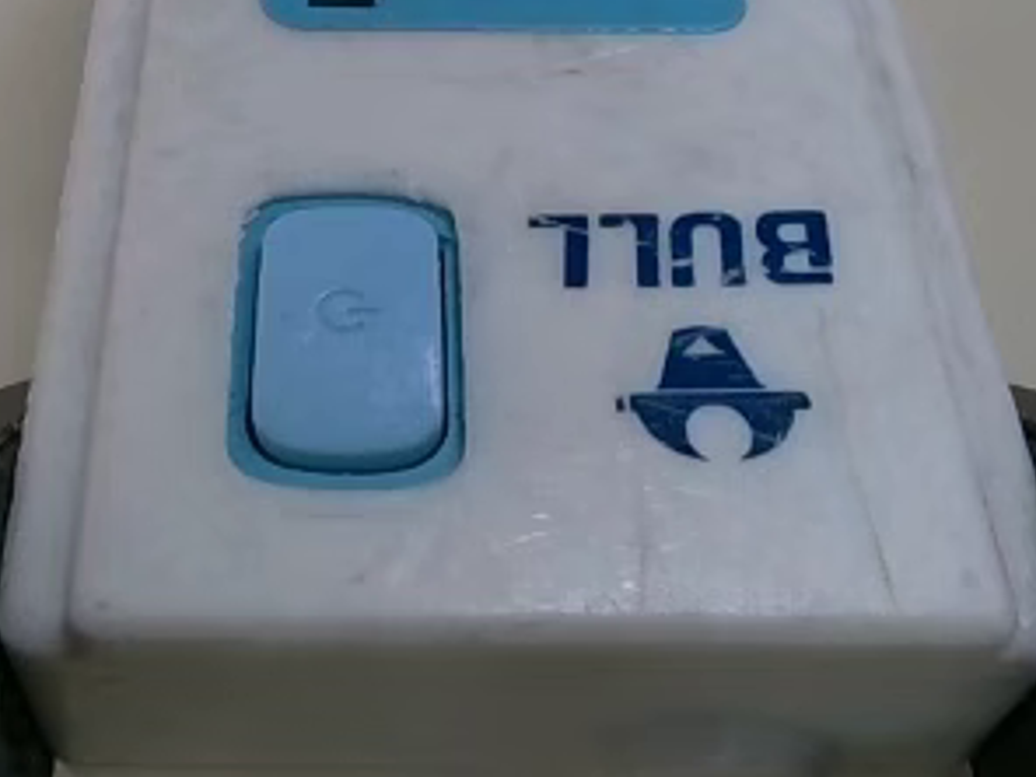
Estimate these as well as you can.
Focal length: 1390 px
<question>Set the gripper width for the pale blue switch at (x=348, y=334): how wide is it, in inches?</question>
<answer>around 0.4 inches</answer>
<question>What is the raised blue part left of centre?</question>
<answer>Switch</answer>
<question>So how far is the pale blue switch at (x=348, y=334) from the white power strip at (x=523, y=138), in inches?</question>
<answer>around 0.7 inches</answer>
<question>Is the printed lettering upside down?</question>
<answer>Yes, it is</answer>
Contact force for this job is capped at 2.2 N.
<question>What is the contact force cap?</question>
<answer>The contact force cap is 2.2 N.</answer>
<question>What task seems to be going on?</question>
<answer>Pressing a power switch</answer>
